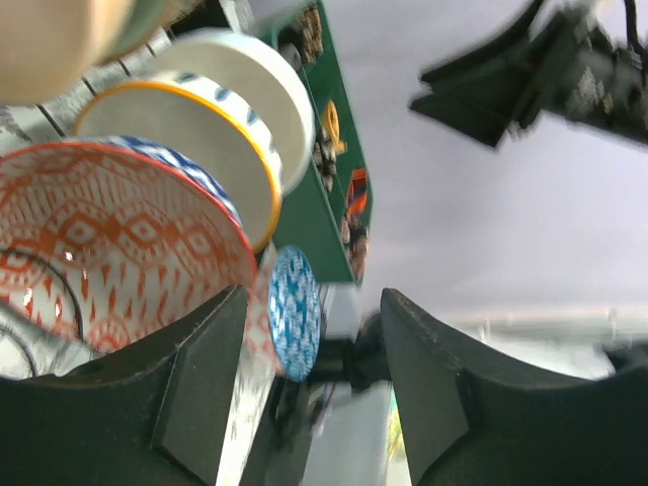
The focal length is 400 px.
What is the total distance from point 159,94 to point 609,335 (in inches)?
32.71

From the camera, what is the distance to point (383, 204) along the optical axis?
676mm

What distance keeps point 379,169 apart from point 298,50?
281 mm

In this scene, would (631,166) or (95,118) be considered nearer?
(95,118)

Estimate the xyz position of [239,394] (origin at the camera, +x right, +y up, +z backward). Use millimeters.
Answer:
(-70, -135, -361)

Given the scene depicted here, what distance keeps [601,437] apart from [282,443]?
439 mm

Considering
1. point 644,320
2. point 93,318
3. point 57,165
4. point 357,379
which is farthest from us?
point 644,320

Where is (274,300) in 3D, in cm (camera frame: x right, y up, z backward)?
(-3.4, -4.4, -32.6)

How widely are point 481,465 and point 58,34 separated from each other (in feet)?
0.51

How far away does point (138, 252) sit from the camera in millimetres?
205

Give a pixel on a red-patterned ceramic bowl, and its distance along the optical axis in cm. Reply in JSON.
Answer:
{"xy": [111, 253], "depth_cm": 20.4}

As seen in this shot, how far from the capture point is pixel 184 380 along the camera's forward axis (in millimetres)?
84

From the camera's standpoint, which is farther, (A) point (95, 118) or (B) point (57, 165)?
(A) point (95, 118)

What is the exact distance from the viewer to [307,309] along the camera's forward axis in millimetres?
397

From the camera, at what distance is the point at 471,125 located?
1.037 ft

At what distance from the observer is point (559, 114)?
320 millimetres

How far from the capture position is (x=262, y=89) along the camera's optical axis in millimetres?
227

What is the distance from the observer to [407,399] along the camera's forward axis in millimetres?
108
